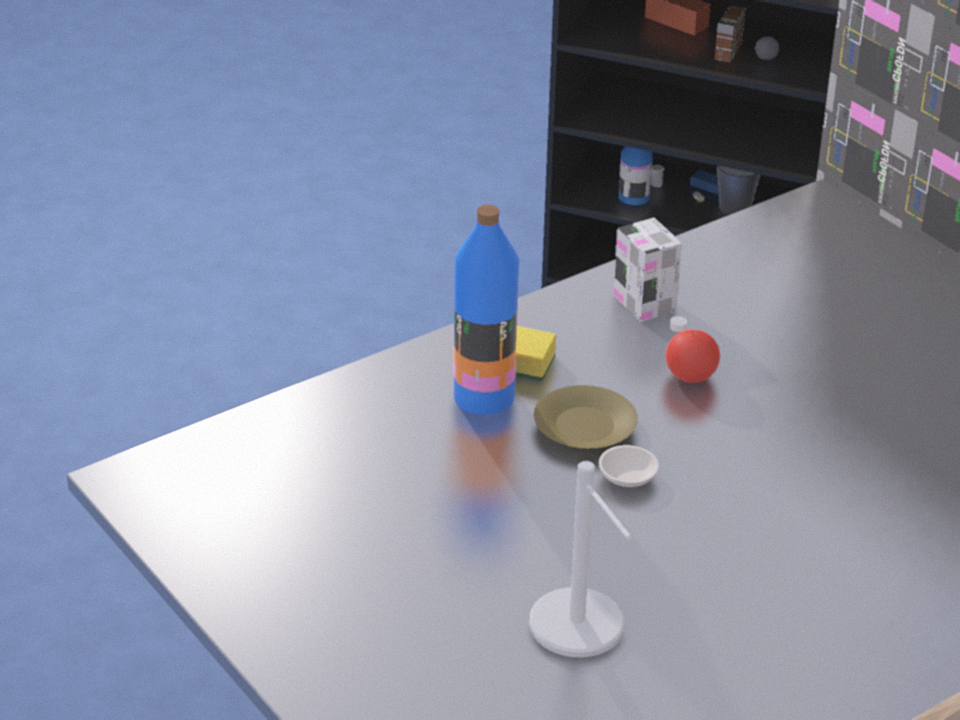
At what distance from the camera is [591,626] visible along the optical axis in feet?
8.517

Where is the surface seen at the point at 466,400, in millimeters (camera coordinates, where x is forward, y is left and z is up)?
(2961, 19, -57)

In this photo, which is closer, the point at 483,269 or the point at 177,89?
the point at 483,269

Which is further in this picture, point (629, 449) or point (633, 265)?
point (633, 265)

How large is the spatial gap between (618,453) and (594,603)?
0.307 metres

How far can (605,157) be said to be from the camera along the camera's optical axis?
428.2 cm

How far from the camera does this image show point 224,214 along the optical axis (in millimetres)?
4758

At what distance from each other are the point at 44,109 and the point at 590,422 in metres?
2.600

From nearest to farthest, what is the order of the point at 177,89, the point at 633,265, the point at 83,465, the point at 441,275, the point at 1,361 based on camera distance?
the point at 633,265 → the point at 83,465 → the point at 1,361 → the point at 441,275 → the point at 177,89

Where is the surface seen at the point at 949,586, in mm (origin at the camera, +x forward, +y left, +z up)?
(2688, -600, -290)

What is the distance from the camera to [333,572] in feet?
8.825

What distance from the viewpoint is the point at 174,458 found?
287.3cm

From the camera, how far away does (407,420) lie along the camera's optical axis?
2.951 metres

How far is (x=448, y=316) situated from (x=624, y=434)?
5.157ft

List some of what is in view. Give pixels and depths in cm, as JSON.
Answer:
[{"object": "box", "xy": [647, 269], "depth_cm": 310.5}, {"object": "plate", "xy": [585, 416], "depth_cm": 295.9}]

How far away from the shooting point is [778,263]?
10.812 feet

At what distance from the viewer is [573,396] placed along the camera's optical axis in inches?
117.45

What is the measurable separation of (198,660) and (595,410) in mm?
998
